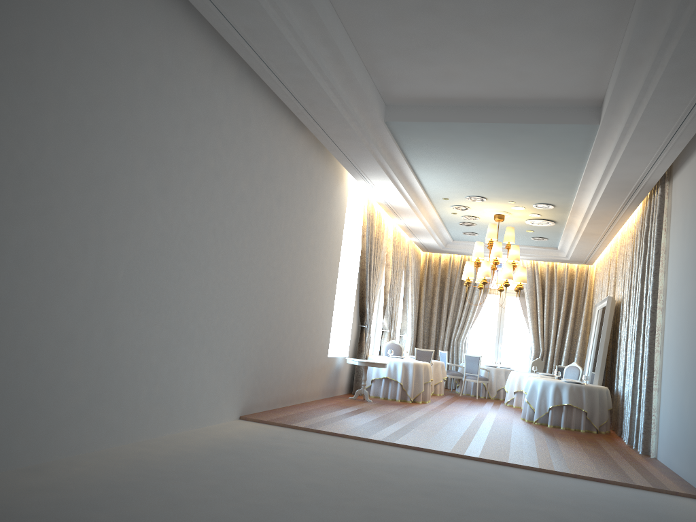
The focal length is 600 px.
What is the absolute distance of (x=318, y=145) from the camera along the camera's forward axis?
9740 millimetres

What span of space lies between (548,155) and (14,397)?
790 centimetres

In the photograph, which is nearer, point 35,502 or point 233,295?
point 35,502

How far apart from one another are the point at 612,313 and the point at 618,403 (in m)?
1.81

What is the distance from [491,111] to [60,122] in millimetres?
5714

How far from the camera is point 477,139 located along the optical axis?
901cm

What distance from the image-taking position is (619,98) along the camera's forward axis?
6.95m

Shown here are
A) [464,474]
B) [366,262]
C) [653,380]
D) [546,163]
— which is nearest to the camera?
[464,474]

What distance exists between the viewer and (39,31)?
4220 millimetres

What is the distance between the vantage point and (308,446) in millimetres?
6512

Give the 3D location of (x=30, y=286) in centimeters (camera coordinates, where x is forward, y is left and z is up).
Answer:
(433, 228, -18)

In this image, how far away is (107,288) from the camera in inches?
202

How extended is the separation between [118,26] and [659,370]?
27.5 ft

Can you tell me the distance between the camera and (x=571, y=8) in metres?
5.80

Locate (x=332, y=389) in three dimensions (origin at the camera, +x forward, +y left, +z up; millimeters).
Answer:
(11604, 294, -2467)

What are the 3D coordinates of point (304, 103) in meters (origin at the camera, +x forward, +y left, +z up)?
(7.71, 0.56, 2.01)

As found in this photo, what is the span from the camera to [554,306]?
1750 centimetres

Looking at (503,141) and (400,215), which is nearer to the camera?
(503,141)

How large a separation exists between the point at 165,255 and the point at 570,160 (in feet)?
21.3

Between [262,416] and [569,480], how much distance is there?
3.84 m

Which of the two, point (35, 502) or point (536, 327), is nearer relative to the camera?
point (35, 502)

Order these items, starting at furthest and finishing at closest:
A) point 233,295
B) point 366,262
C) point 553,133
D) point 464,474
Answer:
point 366,262 > point 553,133 > point 233,295 > point 464,474

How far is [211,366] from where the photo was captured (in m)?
6.97
